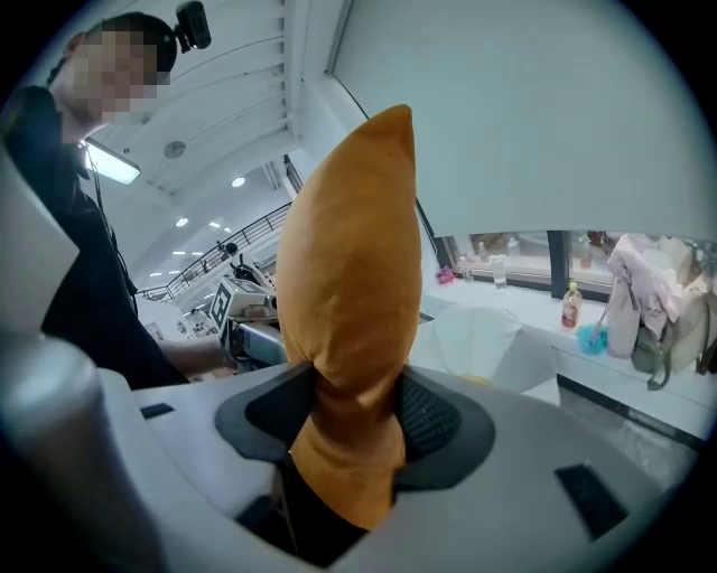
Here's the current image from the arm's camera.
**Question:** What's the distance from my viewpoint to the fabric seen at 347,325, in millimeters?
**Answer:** around 79 mm

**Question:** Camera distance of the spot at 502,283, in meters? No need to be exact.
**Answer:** around 0.91 m

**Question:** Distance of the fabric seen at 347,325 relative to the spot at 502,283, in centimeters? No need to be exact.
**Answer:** around 126 cm

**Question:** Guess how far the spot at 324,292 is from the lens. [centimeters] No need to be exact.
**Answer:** around 8 cm

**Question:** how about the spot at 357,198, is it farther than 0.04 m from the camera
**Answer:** yes

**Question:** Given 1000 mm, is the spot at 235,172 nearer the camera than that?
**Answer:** no

